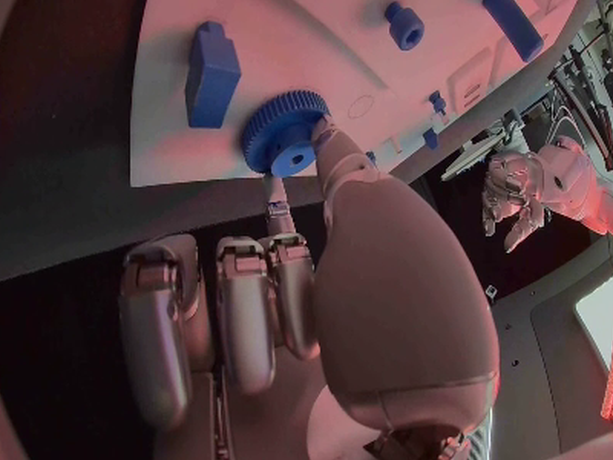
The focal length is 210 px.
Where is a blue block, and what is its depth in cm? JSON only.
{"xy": [213, 75], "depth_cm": 5.0}
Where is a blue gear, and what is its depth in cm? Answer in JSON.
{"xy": [278, 140], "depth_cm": 11.2}
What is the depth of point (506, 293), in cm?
216.2
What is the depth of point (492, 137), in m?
1.21
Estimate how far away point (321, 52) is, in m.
0.09
